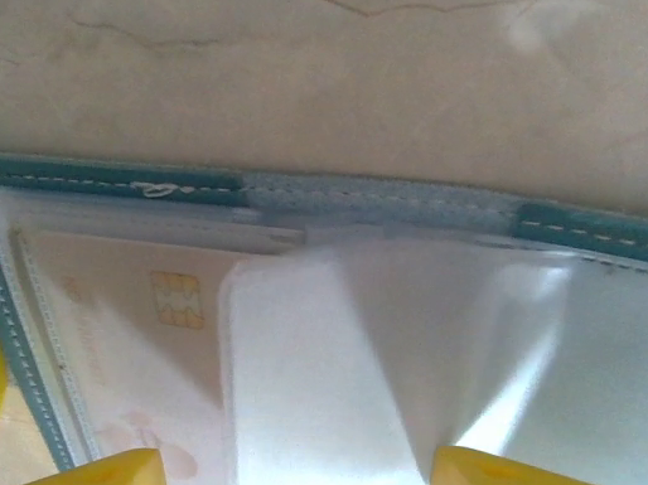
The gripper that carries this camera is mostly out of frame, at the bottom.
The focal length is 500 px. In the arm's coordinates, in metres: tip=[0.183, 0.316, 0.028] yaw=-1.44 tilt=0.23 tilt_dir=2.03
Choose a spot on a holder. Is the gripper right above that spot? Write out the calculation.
Holder: pixel (82, 180)
Where the gripper would land: (301, 456)
Error right in the image: about -0.040 m
Error up in the image: about 0.051 m
Image right, in the arm's axes = (cos(yaw), sin(yaw)) = (cos(-1.44), sin(-1.44)) = (0.130, -0.991)
Image up, in the arm's axes = (-sin(yaw), cos(yaw)) = (0.991, 0.130)
Move = error right * image right + error up * image up = -0.040 * (0.130, -0.991) + 0.051 * (0.991, 0.130) = (0.045, 0.046) m
Target = tip + move = (0.183, 0.316) + (0.045, 0.046) = (0.228, 0.362) m
Length of the move = sqrt(0.045^2 + 0.046^2) = 0.064 m
Lined up (within 0.02 m)? 0.064 >= 0.02, so no
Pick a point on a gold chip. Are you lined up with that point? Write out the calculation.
Gold chip: pixel (178, 297)
Where the gripper would land: (301, 456)
Error right in the image: about -0.022 m
Error up in the image: about 0.032 m
Image right, in the arm's axes = (cos(yaw), sin(yaw)) = (cos(-1.44), sin(-1.44)) = (0.130, -0.991)
Image up, in the arm's axes = (-sin(yaw), cos(yaw)) = (0.991, 0.130)
Move = error right * image right + error up * image up = -0.022 * (0.130, -0.991) + 0.032 * (0.991, 0.130) = (0.029, 0.026) m
Target = tip + move = (0.183, 0.316) + (0.029, 0.026) = (0.212, 0.342) m
Length of the move = sqrt(0.029^2 + 0.026^2) = 0.039 m
Lined up (within 0.02 m)? 0.039 >= 0.02, so no
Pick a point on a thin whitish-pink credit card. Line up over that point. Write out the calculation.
Thin whitish-pink credit card: pixel (119, 348)
Where the gripper would land: (301, 456)
Error right in the image: about -0.037 m
Error up in the image: about 0.019 m
Image right, in the arm's axes = (cos(yaw), sin(yaw)) = (cos(-1.44), sin(-1.44)) = (0.130, -0.991)
Image up, in the arm's axes = (-sin(yaw), cos(yaw)) = (0.991, 0.130)
Move = error right * image right + error up * image up = -0.037 * (0.130, -0.991) + 0.019 * (0.991, 0.130) = (0.014, 0.039) m
Target = tip + move = (0.183, 0.316) + (0.014, 0.039) = (0.197, 0.355) m
Length of the move = sqrt(0.014^2 + 0.039^2) = 0.041 m
Lined up already (within 0.02 m)? 0.041 >= 0.02, so no
